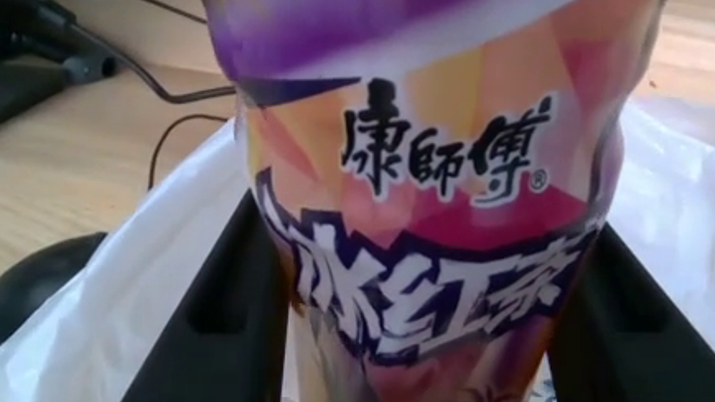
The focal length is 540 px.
Input: How far does the surface at (712, 45) lie from the point of view of this shot?
Output: 31.5 cm
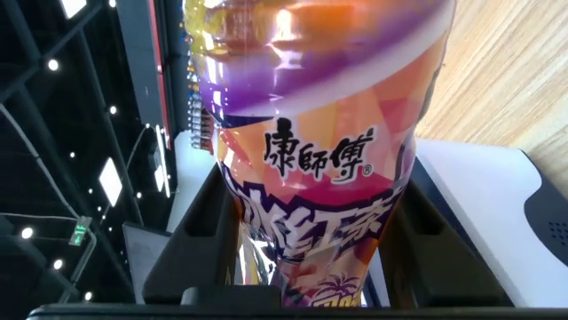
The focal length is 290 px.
Input: How far does the surface at (270, 227) lie from the point of view of this shot?
Output: 8.0 cm
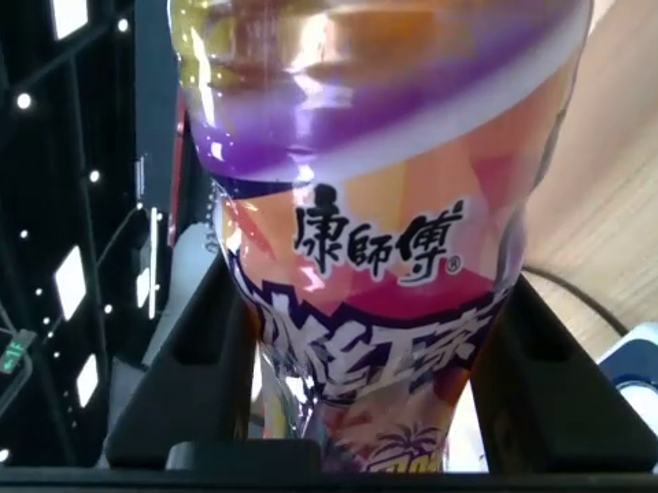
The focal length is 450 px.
Input: How far does the surface at (583, 144) lie from the point of view of this shot?
Output: 34.3 cm
